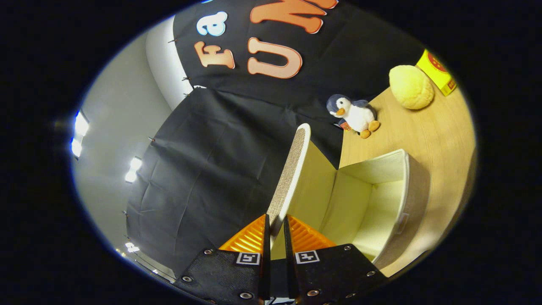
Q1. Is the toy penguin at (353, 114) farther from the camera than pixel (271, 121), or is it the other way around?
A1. Pixel (271, 121).

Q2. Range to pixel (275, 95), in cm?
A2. 91.7 cm.

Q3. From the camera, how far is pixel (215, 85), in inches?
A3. 40.2 in.

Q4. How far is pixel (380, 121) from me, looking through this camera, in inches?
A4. 16.4 in.

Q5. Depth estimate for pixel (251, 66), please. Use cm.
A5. 68.4 cm.

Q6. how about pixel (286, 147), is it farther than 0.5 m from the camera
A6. Yep.

